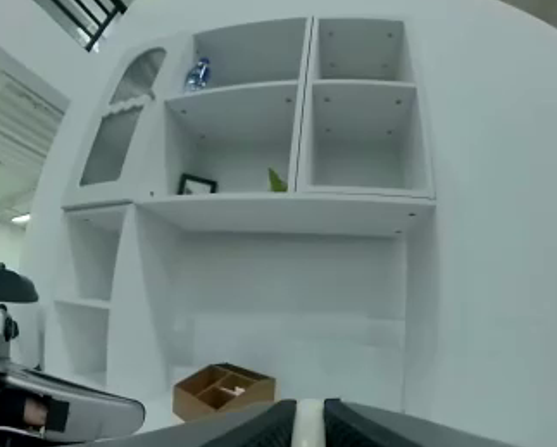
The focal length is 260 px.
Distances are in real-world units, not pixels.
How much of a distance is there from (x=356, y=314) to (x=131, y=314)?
1.937ft

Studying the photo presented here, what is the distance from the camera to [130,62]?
0.83 meters

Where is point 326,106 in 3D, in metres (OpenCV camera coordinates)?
(0.123, -0.320, 0.685)

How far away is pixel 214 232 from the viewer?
2.793 ft

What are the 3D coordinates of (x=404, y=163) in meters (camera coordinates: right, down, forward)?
(0.350, -0.181, 0.691)

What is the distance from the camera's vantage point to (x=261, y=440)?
0.06m

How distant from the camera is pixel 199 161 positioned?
0.91 m

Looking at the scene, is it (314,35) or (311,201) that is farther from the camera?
(314,35)

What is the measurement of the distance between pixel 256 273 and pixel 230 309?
0.14m

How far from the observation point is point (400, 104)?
627 mm

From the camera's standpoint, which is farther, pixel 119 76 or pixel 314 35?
pixel 119 76

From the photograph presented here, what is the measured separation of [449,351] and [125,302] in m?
0.71

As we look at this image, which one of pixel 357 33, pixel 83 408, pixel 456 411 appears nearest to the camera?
pixel 83 408

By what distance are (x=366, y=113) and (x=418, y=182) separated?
0.26 metres

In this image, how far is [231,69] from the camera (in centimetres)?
92.9

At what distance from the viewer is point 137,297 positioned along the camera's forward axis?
0.61 metres

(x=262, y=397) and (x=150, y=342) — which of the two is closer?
(x=262, y=397)

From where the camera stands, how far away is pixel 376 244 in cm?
71.5

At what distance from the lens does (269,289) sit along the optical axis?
0.75 m

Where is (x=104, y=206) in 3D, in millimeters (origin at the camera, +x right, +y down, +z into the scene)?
(-458, -58, 641)

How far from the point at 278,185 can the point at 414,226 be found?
0.37m

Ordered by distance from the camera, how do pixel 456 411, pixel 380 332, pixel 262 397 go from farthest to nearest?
pixel 380 332 → pixel 262 397 → pixel 456 411

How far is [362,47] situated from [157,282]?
957 mm
